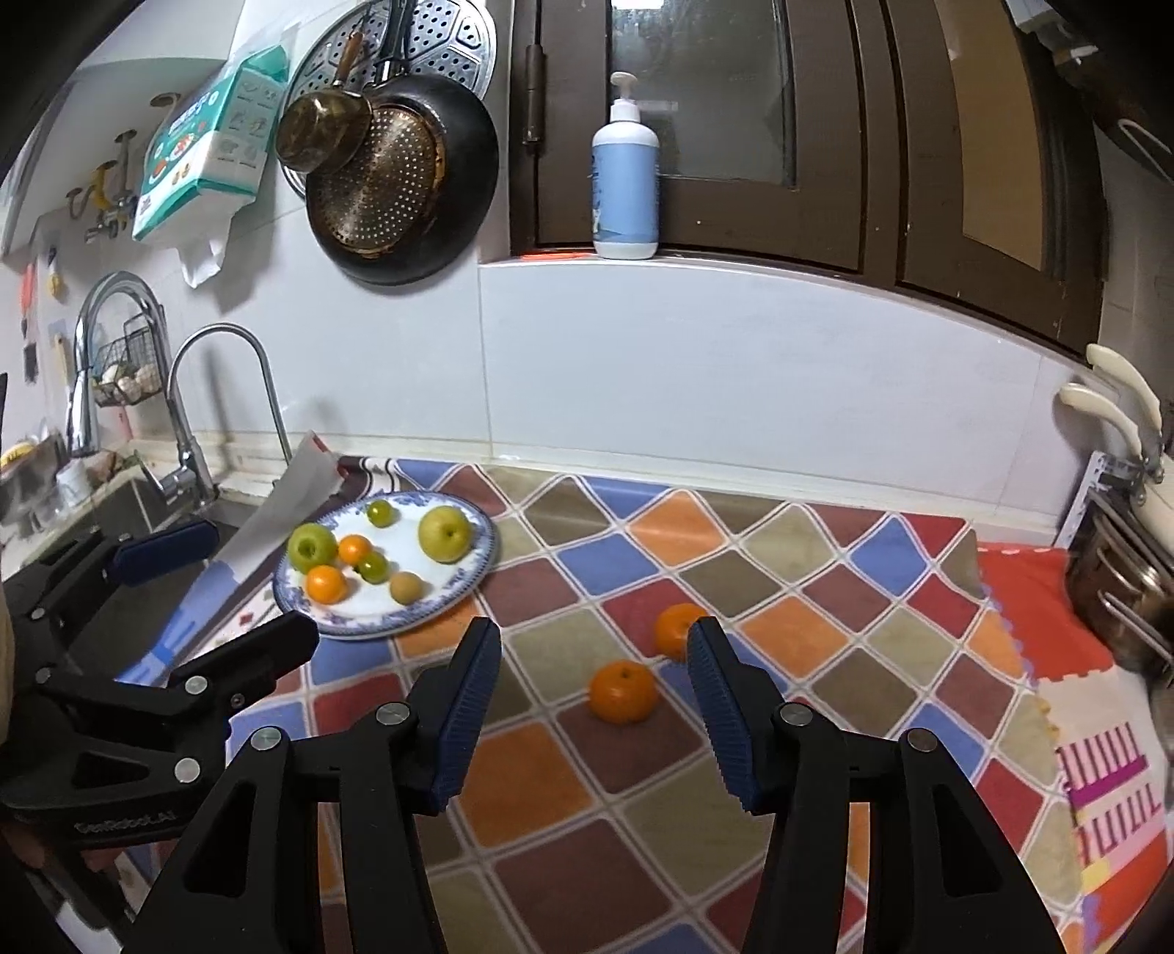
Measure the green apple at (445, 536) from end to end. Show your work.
Physical span ≈ 5.0 cm
Edge pixels: (445, 505), (445, 563)
Span in the image = 563 - 505 = 58 px
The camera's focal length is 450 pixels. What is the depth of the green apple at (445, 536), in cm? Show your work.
Depth = focal length * physical span / span in the image = 450 * 5.0 / 58 = 38.8 cm
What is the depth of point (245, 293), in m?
0.428
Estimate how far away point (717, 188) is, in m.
0.355
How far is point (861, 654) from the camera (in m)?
0.294
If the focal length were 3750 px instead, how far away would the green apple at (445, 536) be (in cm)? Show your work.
Depth = focal length * physical span / span in the image = 3750 * 5.0 / 58 = 323.3 cm
